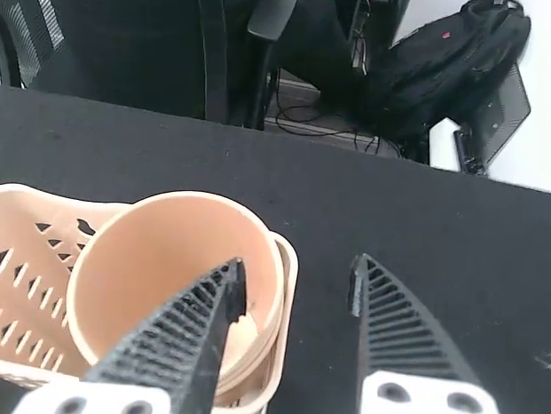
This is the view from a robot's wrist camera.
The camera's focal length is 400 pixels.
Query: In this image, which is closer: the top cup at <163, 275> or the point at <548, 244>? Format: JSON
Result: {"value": "top cup at <163, 275>"}
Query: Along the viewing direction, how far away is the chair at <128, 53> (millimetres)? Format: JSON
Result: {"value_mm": 633}
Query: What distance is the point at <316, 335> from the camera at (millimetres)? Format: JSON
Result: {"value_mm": 307}
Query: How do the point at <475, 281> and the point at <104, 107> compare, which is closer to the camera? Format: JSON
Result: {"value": "point at <475, 281>"}
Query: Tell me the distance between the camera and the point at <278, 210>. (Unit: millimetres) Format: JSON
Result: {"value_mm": 360}
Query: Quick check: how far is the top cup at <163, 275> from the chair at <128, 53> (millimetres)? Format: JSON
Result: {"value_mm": 547}
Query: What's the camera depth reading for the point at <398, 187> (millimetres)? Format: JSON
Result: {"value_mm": 378}
